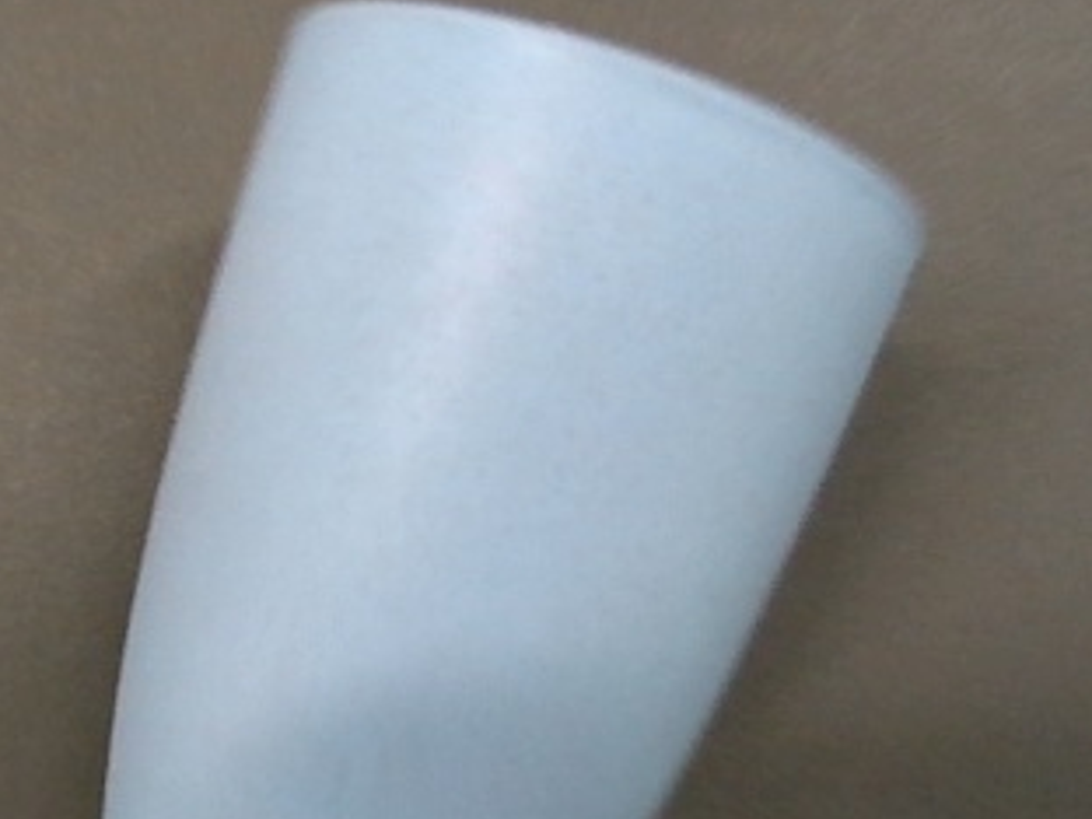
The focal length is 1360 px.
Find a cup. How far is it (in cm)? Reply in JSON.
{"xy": [491, 600], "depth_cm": 13.0}
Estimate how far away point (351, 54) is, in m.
0.134
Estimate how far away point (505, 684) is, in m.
0.132
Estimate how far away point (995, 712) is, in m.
0.187
